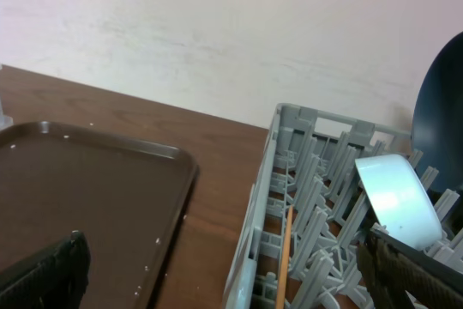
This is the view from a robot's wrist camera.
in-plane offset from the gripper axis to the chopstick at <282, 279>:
Right: 59 millimetres; down: 148 millimetres.
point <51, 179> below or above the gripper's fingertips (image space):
Above.
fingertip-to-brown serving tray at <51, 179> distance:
353 millimetres.
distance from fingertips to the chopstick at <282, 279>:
200 millimetres.
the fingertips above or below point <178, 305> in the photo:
Above.
